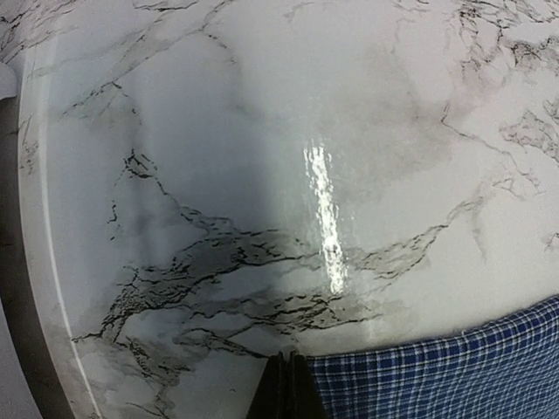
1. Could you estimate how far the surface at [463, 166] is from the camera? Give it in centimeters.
I'd estimate 10.0 cm.
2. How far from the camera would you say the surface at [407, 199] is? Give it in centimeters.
9.9 cm.
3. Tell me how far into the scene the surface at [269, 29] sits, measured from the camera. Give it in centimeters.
It's 9.8 cm away.
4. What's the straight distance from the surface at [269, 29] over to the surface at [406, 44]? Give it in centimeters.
The distance is about 5.5 cm.
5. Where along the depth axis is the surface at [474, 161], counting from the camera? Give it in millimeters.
The surface at [474, 161] sits about 100 mm away.
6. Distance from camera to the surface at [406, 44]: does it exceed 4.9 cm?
Yes
